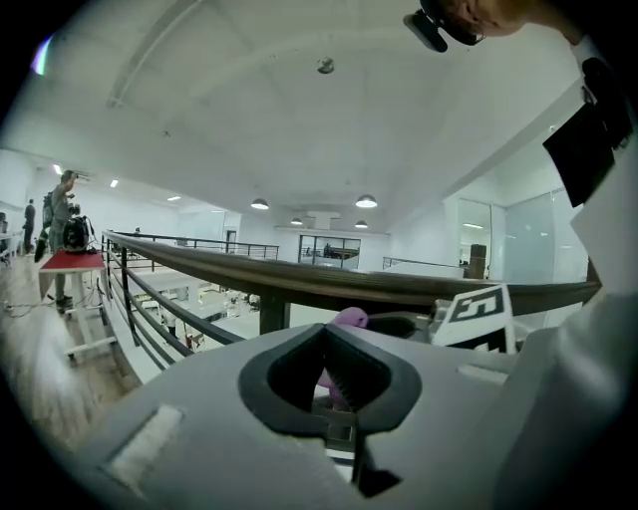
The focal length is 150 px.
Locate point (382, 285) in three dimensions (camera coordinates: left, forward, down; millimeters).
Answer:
(-111, 251, 60)

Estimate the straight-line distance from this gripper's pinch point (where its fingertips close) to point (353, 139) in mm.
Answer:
3852

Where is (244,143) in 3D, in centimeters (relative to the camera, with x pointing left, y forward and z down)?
(187.5, 307.7, -271.1)

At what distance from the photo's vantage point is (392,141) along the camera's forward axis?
269.9cm

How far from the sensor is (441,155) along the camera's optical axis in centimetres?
179.8

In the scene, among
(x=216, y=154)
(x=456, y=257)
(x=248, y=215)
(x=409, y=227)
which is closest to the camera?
(x=456, y=257)

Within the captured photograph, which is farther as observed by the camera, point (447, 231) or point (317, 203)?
point (317, 203)

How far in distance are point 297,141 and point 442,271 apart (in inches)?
150.79

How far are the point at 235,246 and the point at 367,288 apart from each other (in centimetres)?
630.5

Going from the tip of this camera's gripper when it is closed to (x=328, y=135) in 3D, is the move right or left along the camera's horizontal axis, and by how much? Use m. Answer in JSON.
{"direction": "right", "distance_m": 0.190}

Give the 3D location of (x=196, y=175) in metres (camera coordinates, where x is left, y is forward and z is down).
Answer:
(3.310, 3.147, -2.055)

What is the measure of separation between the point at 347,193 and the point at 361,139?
2696 mm

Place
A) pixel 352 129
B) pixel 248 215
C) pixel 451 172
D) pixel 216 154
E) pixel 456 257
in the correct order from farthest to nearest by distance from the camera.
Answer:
pixel 248 215 → pixel 216 154 → pixel 352 129 → pixel 456 257 → pixel 451 172

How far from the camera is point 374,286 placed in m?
0.254

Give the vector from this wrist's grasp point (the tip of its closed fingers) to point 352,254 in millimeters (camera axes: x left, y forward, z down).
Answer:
(-1723, 7701, 96)

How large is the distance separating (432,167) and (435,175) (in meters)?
0.224

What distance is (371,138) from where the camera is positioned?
2754 mm

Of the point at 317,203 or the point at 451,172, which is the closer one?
the point at 451,172

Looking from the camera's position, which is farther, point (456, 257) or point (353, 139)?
point (353, 139)

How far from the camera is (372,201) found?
3297 millimetres

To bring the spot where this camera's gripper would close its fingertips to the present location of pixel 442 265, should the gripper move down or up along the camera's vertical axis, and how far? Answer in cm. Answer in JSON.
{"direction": "down", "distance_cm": 20.3}

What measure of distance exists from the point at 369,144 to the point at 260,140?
2587 millimetres

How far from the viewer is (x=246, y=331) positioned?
205.7 centimetres

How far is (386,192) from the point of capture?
4.907 metres

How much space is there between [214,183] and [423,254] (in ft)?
19.957

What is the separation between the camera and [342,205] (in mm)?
6701

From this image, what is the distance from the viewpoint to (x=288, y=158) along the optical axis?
12.409 feet
